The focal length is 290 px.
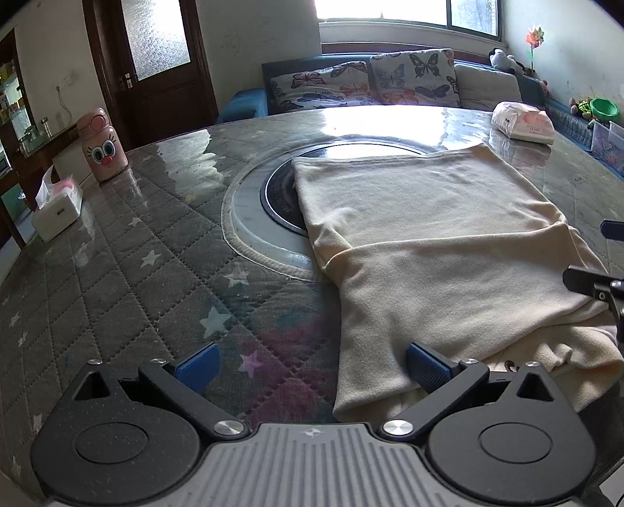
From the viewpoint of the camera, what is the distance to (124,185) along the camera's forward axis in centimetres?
40.8

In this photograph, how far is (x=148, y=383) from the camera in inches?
2.94

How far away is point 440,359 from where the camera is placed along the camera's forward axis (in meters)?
0.11

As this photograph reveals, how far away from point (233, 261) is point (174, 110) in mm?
2252

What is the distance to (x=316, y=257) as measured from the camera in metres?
0.23

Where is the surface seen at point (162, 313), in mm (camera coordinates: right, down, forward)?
(-120, 31, 206)

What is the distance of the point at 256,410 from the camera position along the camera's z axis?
0.15 m

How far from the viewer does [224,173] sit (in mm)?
367

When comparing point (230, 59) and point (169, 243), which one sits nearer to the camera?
point (169, 243)

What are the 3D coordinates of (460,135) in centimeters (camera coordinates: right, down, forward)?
(25.1, -23.8, 41.1)

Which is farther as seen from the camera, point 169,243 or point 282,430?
point 169,243

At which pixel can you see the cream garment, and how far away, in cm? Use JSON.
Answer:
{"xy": [437, 250], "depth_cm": 19.5}

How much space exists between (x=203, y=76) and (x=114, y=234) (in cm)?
189.2

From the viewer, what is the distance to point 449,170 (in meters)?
0.32

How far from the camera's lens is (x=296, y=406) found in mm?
150

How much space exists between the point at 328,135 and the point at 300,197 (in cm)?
20.9

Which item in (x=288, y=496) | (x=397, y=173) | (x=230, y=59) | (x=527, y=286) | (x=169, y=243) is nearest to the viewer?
(x=288, y=496)

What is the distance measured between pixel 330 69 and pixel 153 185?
159.2cm

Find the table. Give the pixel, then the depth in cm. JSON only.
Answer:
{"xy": [129, 281], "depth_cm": 23.6}
